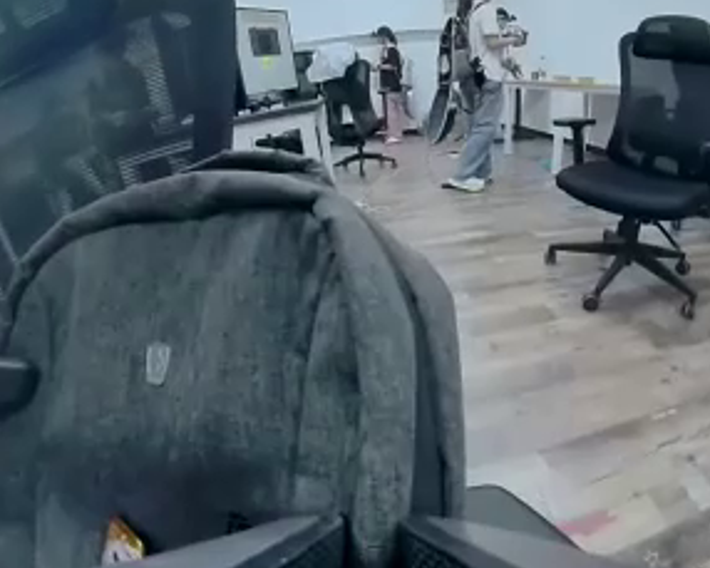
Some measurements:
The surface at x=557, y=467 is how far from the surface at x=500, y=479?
14.9 centimeters
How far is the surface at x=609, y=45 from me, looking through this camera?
283.6 centimeters
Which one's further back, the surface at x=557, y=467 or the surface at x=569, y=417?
The surface at x=569, y=417
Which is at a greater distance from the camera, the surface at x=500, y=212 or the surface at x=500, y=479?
The surface at x=500, y=212
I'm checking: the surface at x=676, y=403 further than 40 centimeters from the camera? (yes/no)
Yes
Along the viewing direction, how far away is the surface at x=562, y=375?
102.2 centimeters
